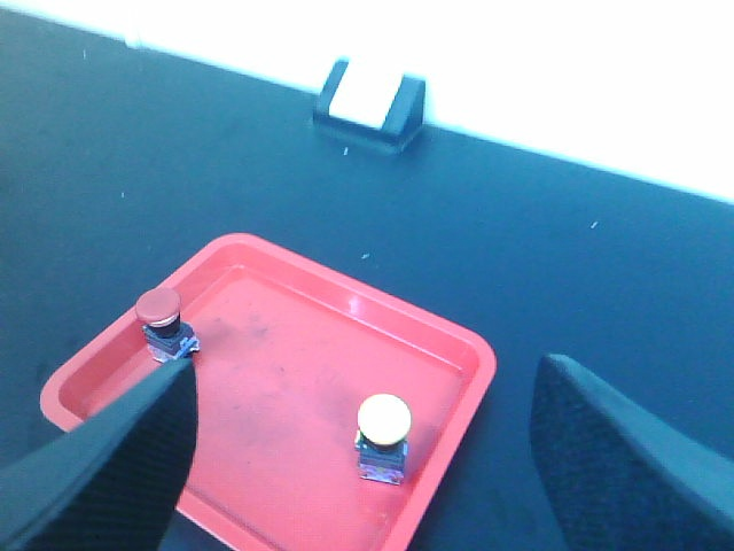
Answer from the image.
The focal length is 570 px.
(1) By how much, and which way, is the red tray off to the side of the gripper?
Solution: left: 5.9 cm
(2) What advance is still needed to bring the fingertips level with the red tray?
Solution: 39.0 cm
